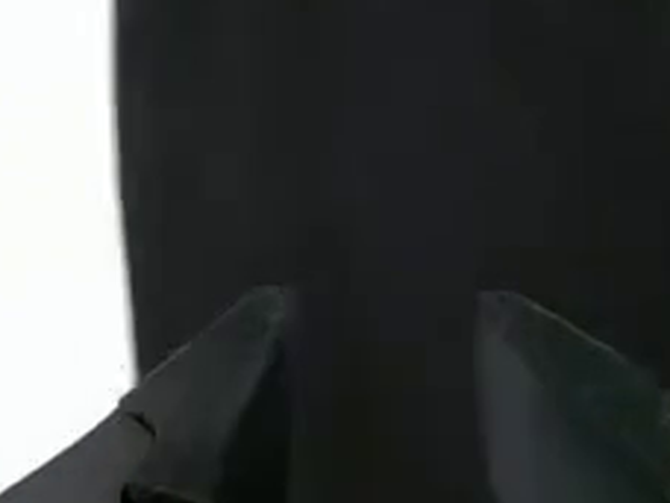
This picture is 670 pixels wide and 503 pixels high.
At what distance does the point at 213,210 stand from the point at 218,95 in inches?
1.01

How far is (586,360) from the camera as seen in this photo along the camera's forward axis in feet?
0.285

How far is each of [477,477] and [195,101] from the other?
0.300ft

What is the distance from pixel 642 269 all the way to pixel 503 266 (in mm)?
26

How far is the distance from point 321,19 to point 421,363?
77mm

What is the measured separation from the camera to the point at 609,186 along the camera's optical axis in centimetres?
19.0

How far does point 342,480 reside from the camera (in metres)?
0.169

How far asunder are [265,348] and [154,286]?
98 millimetres

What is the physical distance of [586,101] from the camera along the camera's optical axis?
19.6 centimetres

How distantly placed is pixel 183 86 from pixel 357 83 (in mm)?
36

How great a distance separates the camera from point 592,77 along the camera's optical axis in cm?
19.8

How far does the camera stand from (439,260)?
183mm

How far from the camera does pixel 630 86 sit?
0.197m

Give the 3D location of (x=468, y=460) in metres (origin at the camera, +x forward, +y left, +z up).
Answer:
(0.171, -0.023, -0.036)

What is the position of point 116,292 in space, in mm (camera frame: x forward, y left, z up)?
(187, 43, -8)

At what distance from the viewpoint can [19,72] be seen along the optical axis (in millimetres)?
207

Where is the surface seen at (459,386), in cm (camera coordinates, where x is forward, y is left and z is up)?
(17.5, -2.2, -2.4)

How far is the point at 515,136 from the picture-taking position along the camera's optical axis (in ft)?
0.631
